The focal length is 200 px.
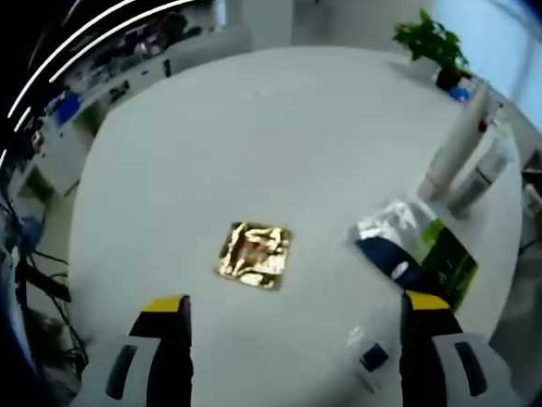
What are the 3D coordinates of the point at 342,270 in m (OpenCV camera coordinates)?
(0.066, 0.062, 0.167)

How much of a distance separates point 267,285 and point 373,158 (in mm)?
222

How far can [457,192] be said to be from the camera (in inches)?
6.55

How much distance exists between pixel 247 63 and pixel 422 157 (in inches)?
25.48

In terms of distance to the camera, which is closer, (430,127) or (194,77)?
(430,127)

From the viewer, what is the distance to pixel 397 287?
0.479 ft

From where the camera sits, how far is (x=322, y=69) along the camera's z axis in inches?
19.93

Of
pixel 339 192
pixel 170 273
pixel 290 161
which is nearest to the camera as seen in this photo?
pixel 170 273

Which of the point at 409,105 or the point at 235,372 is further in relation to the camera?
the point at 409,105

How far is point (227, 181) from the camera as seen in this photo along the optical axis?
242mm

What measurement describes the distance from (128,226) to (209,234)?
13.3 cm

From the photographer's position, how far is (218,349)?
0.439 feet

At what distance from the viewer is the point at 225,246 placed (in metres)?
0.19

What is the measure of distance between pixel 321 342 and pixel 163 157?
0.34 meters

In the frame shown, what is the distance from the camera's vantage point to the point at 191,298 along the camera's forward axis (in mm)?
163

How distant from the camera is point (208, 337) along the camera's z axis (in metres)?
0.14

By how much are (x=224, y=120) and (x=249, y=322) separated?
0.32 m

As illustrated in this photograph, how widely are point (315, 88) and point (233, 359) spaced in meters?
0.51

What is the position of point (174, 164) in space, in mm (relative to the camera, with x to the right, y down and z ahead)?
(-150, -61, 275)

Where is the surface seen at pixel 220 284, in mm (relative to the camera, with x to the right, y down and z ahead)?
(-49, 75, 170)

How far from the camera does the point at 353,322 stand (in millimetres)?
137

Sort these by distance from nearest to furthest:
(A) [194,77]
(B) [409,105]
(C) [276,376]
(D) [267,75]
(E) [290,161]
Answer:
(C) [276,376] < (E) [290,161] < (B) [409,105] < (D) [267,75] < (A) [194,77]
